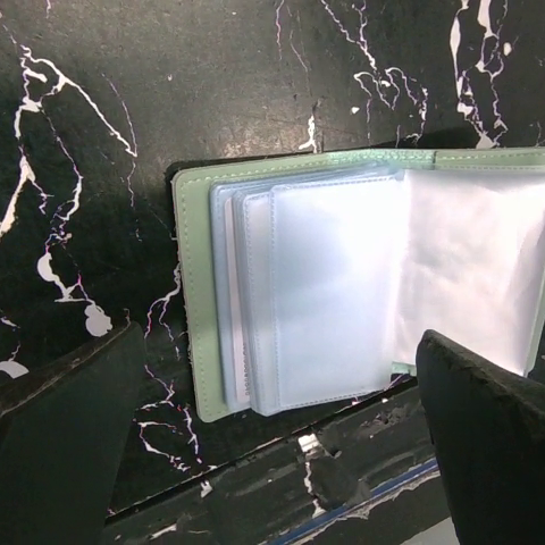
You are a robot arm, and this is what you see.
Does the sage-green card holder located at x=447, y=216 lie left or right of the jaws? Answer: Right
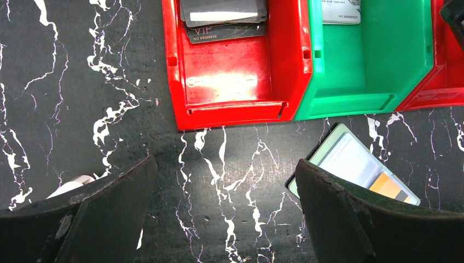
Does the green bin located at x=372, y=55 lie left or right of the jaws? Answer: Right
